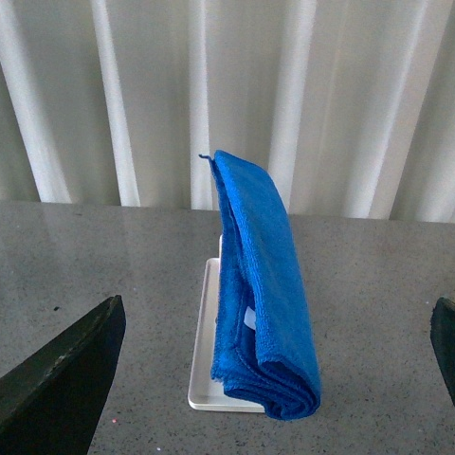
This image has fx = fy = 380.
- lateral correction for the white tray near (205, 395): left
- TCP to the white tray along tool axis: 17.5 cm
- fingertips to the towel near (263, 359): 16.1 cm
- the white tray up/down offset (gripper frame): 26.9 cm down
